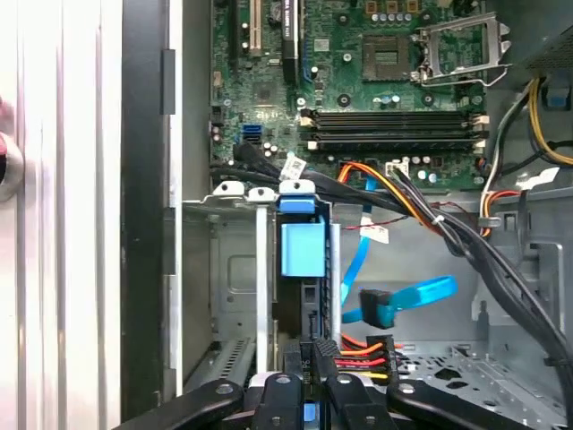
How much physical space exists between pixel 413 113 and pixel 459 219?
10.4 centimetres

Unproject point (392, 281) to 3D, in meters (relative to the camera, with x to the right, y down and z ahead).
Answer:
(0.101, 0.058, 0.331)

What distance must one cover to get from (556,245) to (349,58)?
21.8cm

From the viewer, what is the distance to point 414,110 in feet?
1.035

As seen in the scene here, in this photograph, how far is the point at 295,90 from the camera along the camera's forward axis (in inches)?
12.57

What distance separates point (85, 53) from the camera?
0.348m

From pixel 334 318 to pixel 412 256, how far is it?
0.173 metres

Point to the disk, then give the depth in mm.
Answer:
[302,309], 181 mm

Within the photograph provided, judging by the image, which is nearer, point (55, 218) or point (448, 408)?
point (448, 408)

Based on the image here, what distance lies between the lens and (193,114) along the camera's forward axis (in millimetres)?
265

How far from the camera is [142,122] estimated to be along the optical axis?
16.3cm

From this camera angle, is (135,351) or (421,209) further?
(421,209)

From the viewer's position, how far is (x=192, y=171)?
260 millimetres

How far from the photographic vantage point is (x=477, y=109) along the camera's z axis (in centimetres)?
31.1

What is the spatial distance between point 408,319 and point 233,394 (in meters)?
0.265

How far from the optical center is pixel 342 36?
320 millimetres

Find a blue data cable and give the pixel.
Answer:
(403, 300)

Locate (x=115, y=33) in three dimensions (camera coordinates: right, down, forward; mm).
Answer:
(-167, -183, 348)

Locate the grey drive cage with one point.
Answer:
(231, 296)
